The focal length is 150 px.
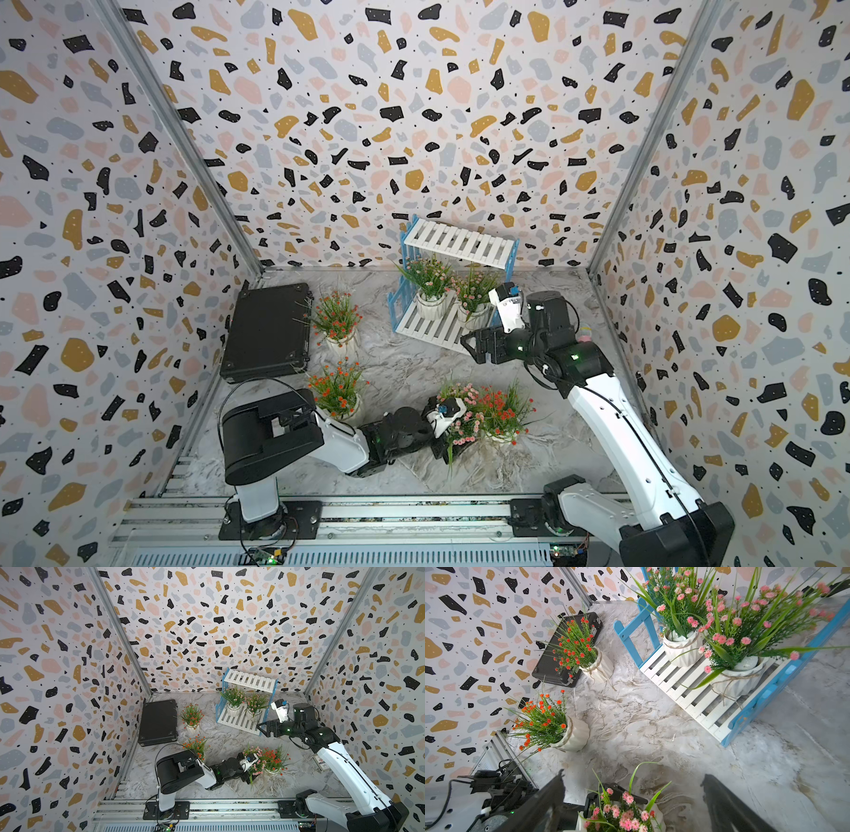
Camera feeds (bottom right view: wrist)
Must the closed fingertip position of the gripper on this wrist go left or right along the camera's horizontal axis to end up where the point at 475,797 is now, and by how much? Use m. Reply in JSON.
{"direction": "left", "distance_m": 0.220}

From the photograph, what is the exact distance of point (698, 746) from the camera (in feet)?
1.05

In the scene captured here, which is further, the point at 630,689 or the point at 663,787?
the point at 630,689

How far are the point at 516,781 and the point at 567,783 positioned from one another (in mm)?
177

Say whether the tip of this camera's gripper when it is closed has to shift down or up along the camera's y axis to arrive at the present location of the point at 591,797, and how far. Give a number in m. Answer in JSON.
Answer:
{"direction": "down", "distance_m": 0.107}

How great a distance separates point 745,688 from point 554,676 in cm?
55.7

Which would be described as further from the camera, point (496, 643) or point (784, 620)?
point (496, 643)

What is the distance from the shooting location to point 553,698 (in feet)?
1.94

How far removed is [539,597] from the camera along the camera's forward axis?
0.64 metres

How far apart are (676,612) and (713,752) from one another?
266 millimetres

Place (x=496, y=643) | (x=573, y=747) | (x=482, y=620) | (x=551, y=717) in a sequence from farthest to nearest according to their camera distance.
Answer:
(x=496, y=643) → (x=482, y=620) → (x=573, y=747) → (x=551, y=717)

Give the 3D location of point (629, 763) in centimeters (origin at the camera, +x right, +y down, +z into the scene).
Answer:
(-1.2, 15.0, 36.7)

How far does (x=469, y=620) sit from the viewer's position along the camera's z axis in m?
0.51

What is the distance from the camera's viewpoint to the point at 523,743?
561 millimetres

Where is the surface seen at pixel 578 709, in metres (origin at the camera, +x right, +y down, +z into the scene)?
(-0.193, 0.036, 0.510)

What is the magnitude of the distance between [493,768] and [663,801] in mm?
653

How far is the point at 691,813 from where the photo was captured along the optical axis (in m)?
0.28

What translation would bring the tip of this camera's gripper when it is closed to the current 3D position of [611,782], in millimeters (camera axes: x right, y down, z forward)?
(-57, 142, 272)

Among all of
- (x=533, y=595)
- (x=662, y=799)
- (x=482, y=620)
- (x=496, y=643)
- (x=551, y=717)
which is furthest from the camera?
(x=533, y=595)

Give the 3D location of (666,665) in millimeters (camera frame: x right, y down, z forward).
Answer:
(90, -86, 418)

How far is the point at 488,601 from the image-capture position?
20.78 inches

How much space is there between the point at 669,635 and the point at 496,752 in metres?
0.77

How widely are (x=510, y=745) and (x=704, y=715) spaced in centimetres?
70.6

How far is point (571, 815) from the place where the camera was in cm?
24.3

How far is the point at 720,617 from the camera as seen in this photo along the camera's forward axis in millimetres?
228

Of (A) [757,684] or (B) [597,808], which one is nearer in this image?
(B) [597,808]

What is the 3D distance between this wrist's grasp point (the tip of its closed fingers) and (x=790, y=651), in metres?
0.24
